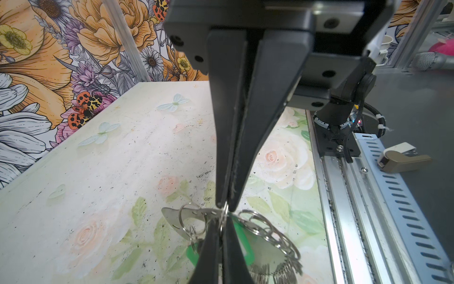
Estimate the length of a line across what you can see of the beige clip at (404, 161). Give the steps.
True span: about 4.7 cm
Edges: (401, 143), (406, 171)
Span in pixels = sqrt((406 - 401)^2 + (171 - 143)^2) = 28 px
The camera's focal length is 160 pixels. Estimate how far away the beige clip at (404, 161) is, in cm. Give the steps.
Depth = focal length * true span / span in pixels = 160 * 4.7 / 28 = 26.9 cm
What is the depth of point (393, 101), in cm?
41.0
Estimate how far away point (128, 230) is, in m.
0.279
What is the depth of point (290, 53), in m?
0.066
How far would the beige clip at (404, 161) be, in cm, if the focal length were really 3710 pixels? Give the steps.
Depth = focal length * true span / span in pixels = 3710 * 4.7 / 28 = 622.8 cm
